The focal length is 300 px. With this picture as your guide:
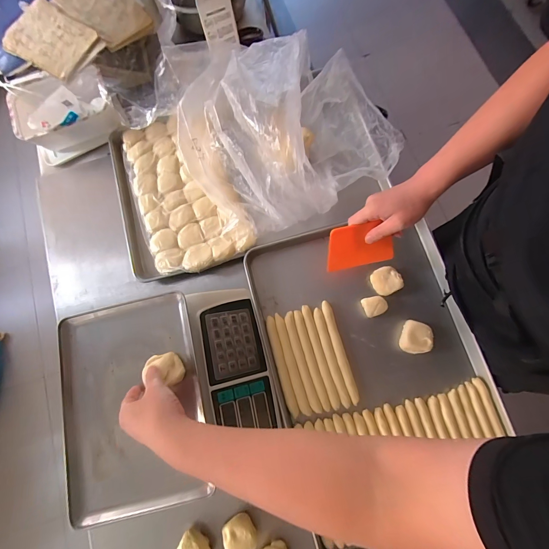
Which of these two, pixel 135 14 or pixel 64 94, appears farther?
pixel 135 14

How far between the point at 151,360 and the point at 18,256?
182.5 cm

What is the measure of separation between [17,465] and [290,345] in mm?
1682

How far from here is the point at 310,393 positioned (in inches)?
22.85

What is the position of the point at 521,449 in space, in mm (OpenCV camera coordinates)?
(165, 116, 199)

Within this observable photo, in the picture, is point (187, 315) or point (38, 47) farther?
point (38, 47)

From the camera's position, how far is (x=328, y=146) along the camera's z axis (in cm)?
69.5

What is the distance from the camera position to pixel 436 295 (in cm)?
61.6

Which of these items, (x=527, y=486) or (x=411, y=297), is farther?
(x=411, y=297)

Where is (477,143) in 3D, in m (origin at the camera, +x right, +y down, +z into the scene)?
(0.301, -0.194, 0.443)

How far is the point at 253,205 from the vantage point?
0.620 metres

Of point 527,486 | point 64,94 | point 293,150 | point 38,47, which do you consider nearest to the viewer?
point 527,486

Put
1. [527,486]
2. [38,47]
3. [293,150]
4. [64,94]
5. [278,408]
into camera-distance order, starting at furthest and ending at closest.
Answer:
[38,47]
[64,94]
[278,408]
[293,150]
[527,486]

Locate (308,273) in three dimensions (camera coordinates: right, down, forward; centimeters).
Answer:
(7.4, -0.1, 65.5)

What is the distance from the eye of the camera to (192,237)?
2.157ft

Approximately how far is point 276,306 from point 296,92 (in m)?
0.400

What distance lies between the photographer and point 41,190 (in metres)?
0.723

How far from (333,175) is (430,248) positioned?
258mm

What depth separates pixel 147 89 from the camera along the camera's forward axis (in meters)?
0.747

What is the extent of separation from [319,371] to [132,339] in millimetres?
352

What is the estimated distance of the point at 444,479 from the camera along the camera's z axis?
21.7 cm

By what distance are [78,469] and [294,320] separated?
443 mm

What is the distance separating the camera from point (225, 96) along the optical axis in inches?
21.52
